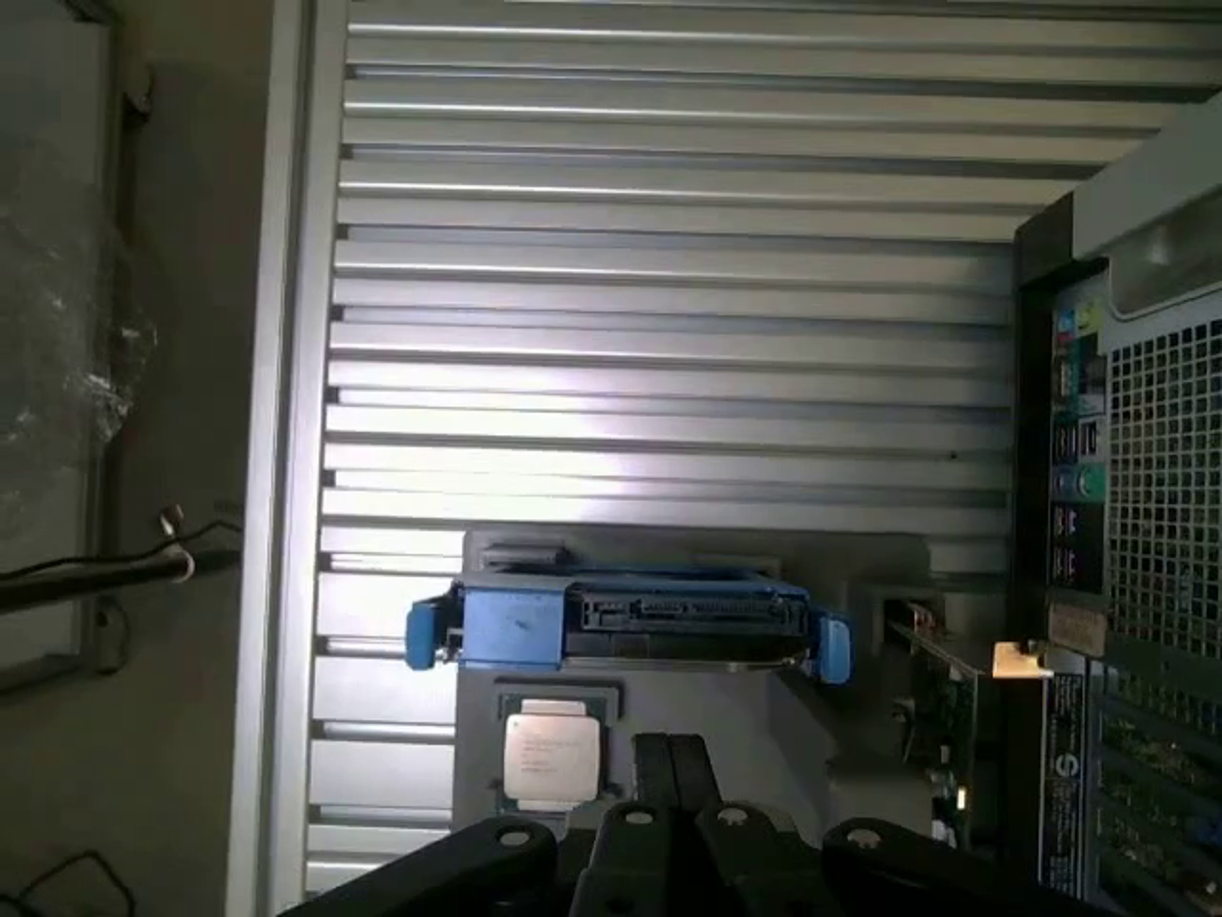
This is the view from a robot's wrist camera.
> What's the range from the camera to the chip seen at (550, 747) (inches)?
13 in
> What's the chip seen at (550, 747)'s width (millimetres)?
42 mm
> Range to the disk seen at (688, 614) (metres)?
0.20 m
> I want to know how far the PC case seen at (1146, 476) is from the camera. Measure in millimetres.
273 mm
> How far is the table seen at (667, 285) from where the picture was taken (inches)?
14 in
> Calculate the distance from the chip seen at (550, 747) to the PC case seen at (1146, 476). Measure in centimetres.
26 cm
